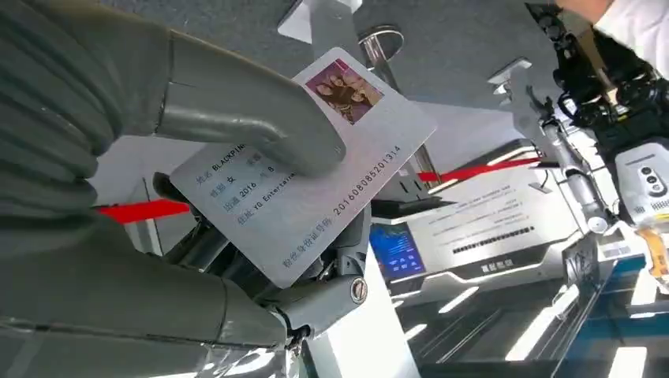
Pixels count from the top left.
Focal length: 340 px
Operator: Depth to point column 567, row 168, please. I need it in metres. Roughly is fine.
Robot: The depth is 1.71 m.
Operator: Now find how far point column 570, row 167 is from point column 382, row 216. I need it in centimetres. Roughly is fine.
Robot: Approximately 121 cm.
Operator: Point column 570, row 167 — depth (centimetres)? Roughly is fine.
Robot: Roughly 170 cm from the viewpoint.
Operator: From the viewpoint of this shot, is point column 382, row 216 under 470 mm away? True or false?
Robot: false
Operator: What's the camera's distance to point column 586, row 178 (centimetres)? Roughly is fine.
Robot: Roughly 166 cm from the viewpoint.
